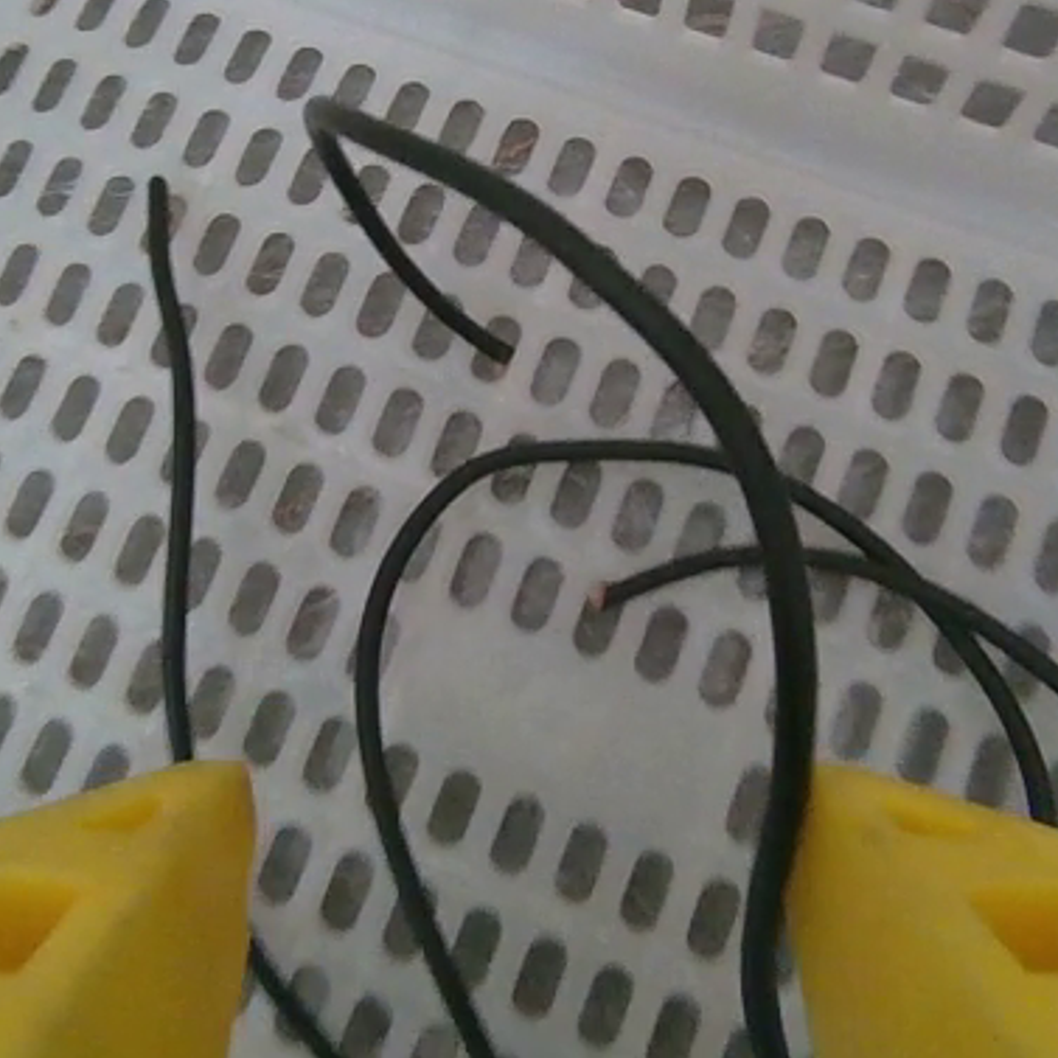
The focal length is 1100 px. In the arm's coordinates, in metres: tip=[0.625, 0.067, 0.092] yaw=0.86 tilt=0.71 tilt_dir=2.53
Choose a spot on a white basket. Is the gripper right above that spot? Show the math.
White basket: at (969, 68)
Going straight down, the gripper lands at: (561, 766)
Error right in the picture: about 0.059 m
Error up in the picture: about 0.094 m
Picture right, in the arm's axes = (cos(yaw), sin(yaw)) = (cos(0.86), sin(0.86)) = (0.652, 0.758)
Picture up, in the arm's axes = (-sin(yaw), cos(yaw)) = (-0.758, 0.652)
Move = error right * picture right + error up * picture up = 0.059 * (0.652, 0.758) + 0.094 * (-0.758, 0.652) = (-0.033, 0.106) m
New position = tip + move = (0.625, 0.067) + (-0.033, 0.106) = (0.592, 0.173) m
Distance to move = sqrt((-0.033)^2 + 0.106^2) = 0.111 m
Lined up (within 0.02 m)? 0.111 >= 0.02, so no
